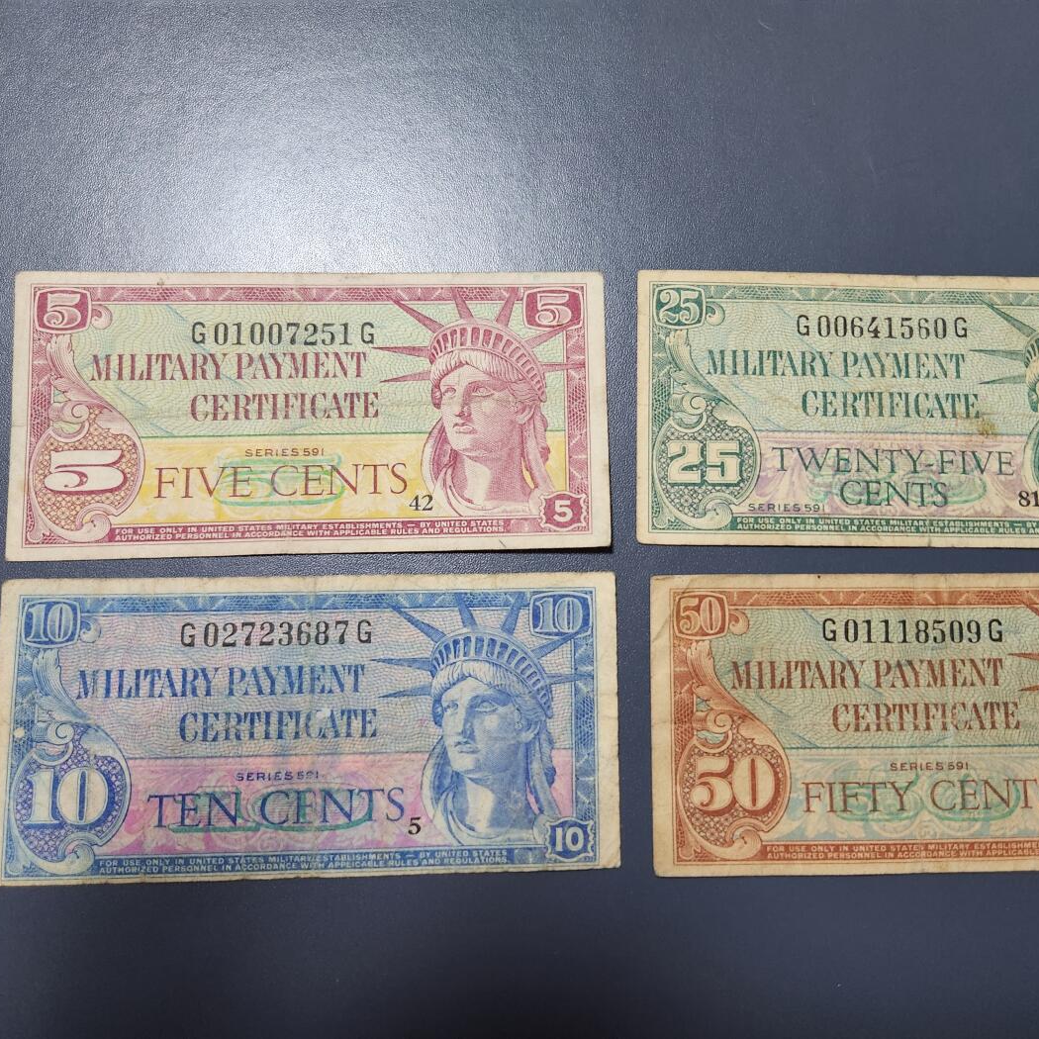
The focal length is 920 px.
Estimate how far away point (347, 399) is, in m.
0.170
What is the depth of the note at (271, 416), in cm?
17.1
